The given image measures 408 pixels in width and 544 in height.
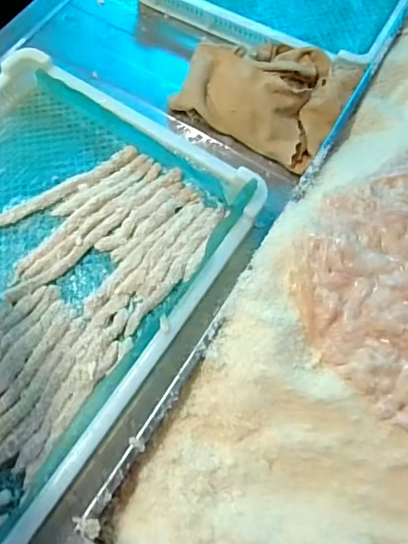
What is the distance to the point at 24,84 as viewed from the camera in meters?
0.647

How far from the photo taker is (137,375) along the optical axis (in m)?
0.505

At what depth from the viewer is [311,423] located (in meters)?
0.464

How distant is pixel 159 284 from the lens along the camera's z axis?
0.563 meters

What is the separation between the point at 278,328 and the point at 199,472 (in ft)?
0.471

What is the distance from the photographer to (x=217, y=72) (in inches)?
25.01

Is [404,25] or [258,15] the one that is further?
[258,15]

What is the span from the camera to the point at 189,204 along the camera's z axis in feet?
1.969

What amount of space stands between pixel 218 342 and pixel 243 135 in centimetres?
28.9

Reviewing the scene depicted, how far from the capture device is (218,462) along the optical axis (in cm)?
46.6

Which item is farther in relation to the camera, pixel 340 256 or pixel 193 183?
pixel 193 183

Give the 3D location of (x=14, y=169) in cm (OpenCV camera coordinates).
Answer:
(-24.7, -13.3, 62.3)

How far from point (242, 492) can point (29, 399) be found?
0.736 ft

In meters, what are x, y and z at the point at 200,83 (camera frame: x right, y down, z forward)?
(-0.005, -0.251, 0.638)

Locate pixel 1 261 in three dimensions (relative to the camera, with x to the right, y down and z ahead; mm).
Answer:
(-239, -13, 577)

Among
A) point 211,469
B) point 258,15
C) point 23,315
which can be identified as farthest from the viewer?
point 258,15

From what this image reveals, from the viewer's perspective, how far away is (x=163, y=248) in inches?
22.66

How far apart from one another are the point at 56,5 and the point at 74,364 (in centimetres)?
57.9

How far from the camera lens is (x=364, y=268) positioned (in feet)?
1.584

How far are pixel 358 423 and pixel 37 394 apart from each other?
307mm

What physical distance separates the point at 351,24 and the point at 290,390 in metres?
0.566

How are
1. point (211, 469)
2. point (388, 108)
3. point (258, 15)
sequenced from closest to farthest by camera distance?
point (211, 469), point (388, 108), point (258, 15)

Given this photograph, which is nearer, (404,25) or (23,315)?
(23,315)
